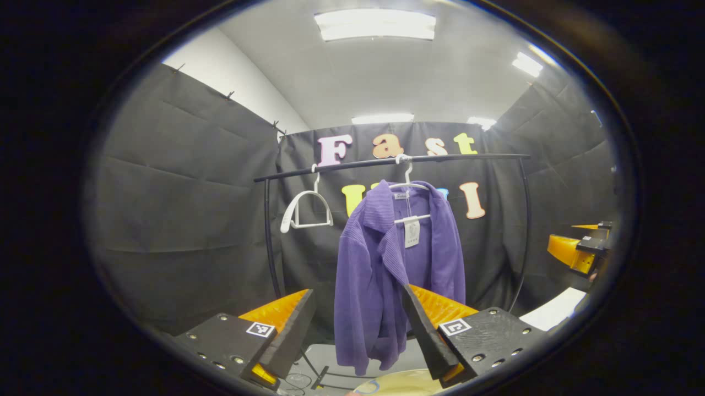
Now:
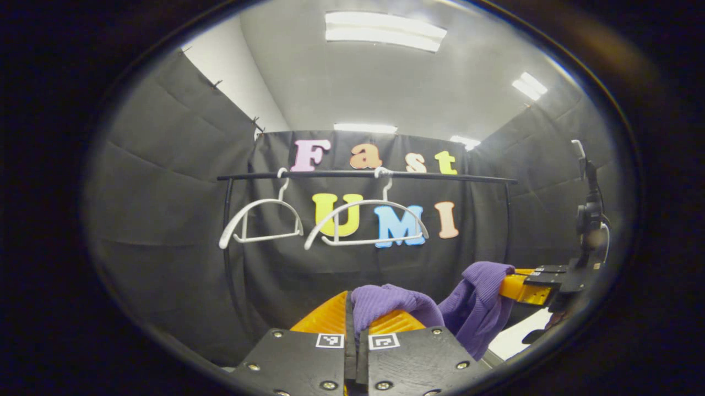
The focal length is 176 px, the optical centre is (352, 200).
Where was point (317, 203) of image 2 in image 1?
[347, 194]
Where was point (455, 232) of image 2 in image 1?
[482, 212]
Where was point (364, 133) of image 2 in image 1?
[382, 124]
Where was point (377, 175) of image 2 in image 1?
[398, 161]
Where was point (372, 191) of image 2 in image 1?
[396, 178]
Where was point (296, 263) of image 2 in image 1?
[331, 254]
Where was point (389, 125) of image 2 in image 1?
[405, 113]
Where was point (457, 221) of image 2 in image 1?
[483, 201]
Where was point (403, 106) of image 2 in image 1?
[415, 93]
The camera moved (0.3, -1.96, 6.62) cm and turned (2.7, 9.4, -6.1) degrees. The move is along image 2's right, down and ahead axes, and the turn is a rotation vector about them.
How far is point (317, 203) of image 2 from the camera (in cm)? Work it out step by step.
Match in image 1: (347, 194)
Lens distortion: small
With the camera's turn undone = (347, 194) rotated by (-2.7, -9.4, 6.1) degrees = (318, 200)
Disparity in y = 200 - 203 = -3 px, too small to triangulate
Depth by eye ~ 114.6 cm
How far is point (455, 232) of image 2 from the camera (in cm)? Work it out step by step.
Match in image 1: (482, 212)
Lens distortion: too large to triangulate
Depth by eye ~ 99.2 cm
